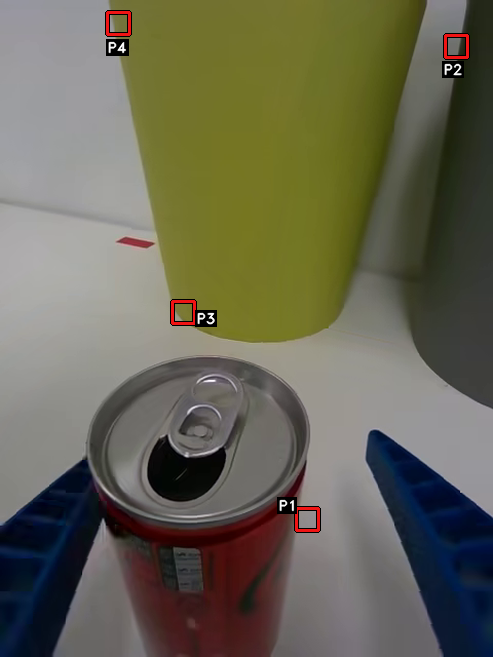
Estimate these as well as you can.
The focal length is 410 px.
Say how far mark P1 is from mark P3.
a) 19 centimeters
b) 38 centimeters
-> a)
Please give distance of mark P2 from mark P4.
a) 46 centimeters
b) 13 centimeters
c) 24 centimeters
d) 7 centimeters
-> c)
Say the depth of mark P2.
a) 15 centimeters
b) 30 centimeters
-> b)
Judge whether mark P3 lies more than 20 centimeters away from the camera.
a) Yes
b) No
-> a)
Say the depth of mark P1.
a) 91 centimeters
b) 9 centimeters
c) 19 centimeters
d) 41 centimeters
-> c)
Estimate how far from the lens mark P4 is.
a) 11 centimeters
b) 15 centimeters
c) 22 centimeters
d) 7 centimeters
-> c)
